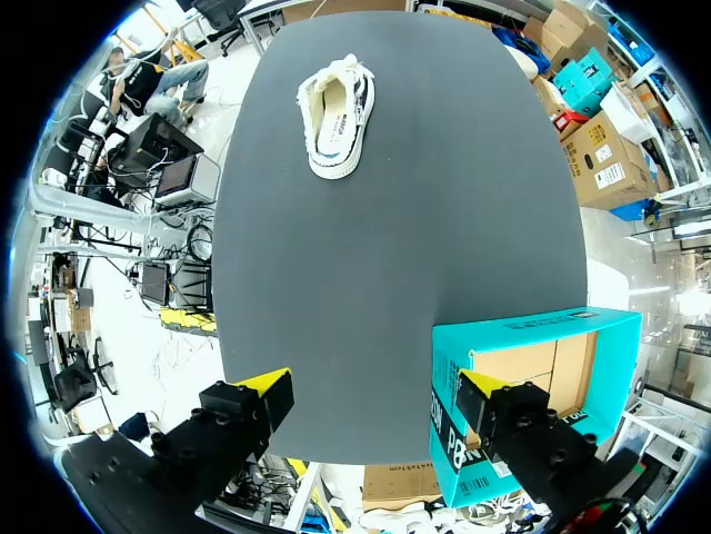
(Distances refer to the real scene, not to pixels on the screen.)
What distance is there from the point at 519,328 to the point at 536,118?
1.552 ft

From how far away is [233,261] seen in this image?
0.330 meters

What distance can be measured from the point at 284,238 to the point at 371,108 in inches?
10.57

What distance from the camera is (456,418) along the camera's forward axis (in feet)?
0.656

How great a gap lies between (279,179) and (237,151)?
13.0 centimetres

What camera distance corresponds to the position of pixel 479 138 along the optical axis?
32.3 cm

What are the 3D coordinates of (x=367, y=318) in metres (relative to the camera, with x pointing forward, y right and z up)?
(0.324, -0.005, -0.049)

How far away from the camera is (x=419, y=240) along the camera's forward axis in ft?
1.059

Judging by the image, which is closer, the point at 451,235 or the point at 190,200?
the point at 451,235

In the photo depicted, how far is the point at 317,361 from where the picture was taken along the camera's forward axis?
32.4cm

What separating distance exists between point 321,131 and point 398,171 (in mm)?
134

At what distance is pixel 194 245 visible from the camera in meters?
0.991

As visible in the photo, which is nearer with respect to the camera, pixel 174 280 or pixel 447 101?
pixel 447 101

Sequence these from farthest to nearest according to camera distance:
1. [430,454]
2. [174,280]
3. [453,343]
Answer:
[174,280]
[430,454]
[453,343]

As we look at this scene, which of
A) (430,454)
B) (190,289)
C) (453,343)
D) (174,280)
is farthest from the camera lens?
(190,289)

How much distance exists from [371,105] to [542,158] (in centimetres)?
34.6

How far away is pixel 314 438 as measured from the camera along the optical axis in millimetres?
323

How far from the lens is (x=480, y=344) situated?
191mm

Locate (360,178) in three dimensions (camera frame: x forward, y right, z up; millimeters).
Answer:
(326, -15, 157)

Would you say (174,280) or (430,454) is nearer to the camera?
(430,454)

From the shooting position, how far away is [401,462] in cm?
31.9

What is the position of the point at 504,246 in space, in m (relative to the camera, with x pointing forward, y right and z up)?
(0.320, 0.210, 0.058)

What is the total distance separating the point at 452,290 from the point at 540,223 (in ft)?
0.698
